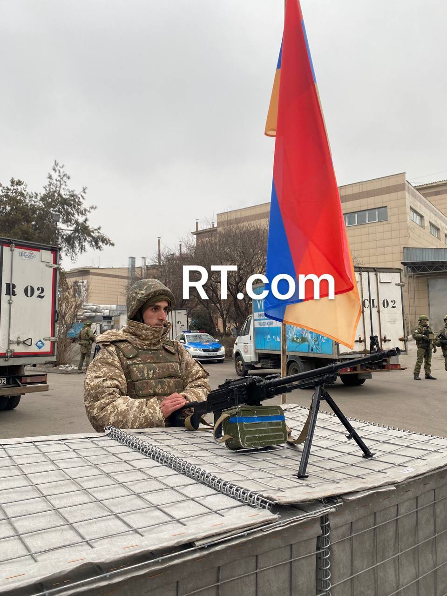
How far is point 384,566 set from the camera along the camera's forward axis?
4.92ft

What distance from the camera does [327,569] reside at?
1.30m

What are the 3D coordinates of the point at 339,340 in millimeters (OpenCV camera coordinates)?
(816, 299, 3143)

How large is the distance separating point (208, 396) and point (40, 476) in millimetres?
951

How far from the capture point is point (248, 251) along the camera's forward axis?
79.6 feet

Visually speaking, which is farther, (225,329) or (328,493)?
(225,329)

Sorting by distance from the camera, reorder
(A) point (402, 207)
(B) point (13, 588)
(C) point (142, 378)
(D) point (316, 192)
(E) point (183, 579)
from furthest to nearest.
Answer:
(A) point (402, 207)
(D) point (316, 192)
(C) point (142, 378)
(E) point (183, 579)
(B) point (13, 588)

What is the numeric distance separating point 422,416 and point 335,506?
7.82m

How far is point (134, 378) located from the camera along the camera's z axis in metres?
2.92

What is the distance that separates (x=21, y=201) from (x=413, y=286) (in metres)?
27.2

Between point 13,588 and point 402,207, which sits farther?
point 402,207

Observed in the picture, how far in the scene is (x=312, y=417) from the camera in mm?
1774

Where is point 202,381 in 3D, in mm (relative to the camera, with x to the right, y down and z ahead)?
(-151, 592, 3189)

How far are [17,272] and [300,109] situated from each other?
6942mm

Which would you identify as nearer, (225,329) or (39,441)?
(39,441)

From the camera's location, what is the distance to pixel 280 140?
3.63 metres

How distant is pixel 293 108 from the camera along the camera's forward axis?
11.9ft

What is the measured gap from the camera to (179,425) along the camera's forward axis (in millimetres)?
2613

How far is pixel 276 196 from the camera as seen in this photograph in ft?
12.1

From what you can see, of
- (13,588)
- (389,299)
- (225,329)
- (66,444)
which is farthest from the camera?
(225,329)

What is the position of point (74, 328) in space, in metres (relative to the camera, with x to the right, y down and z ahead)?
(-11.54, 2.36, 34.62)

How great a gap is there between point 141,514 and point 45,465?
598 mm

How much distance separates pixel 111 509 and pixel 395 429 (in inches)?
61.3
